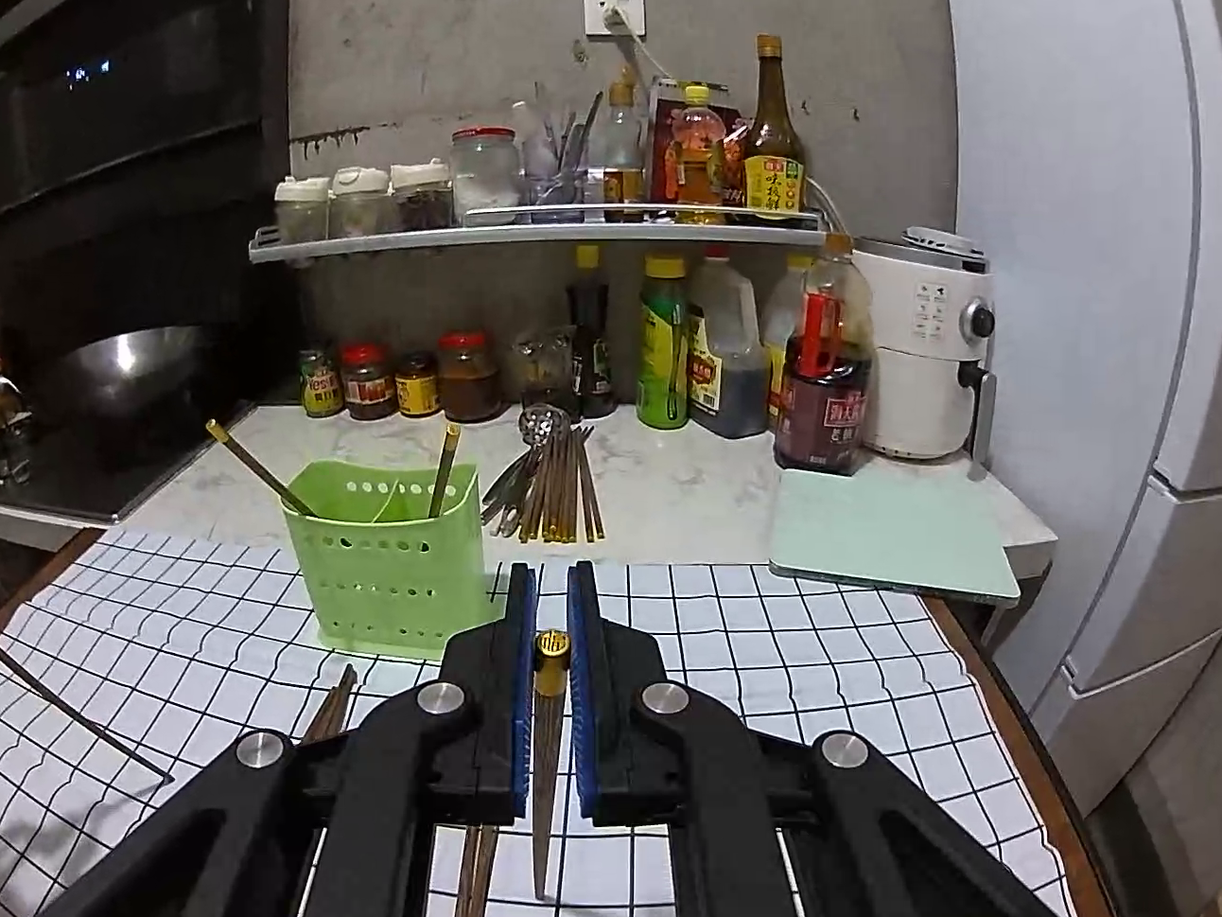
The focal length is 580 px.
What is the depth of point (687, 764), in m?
0.063
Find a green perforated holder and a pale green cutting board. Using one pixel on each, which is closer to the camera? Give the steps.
Green perforated holder: at (390, 551), depth ~ 38.5 cm
Pale green cutting board: at (891, 537), depth ~ 52.1 cm
Compare the depths: 38.5 < 52.1
Closer to the camera: green perforated holder
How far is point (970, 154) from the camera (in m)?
0.635
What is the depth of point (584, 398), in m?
0.851
